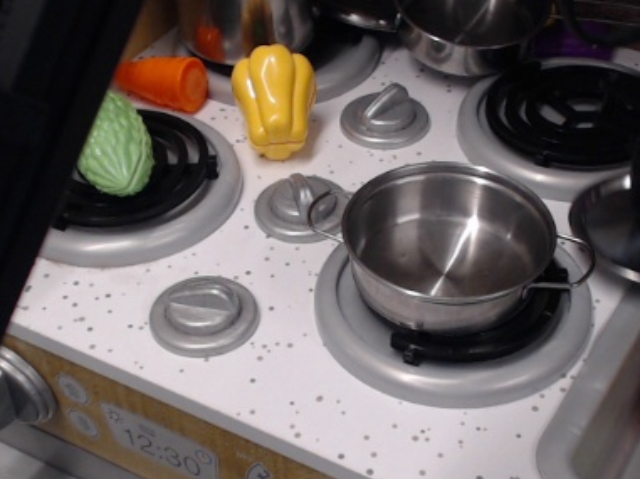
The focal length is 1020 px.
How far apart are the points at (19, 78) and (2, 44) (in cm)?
0.6
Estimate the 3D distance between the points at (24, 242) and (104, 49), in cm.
3.7
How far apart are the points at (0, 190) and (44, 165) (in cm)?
0.9
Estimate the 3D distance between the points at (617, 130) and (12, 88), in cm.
39.2
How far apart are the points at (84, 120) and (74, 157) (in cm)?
0.7
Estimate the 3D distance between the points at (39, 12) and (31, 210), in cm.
3.5
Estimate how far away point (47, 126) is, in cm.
17.3
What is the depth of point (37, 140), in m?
0.173
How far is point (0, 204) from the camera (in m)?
0.173
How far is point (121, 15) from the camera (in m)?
0.174
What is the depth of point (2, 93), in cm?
16.4
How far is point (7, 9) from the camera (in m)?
0.165
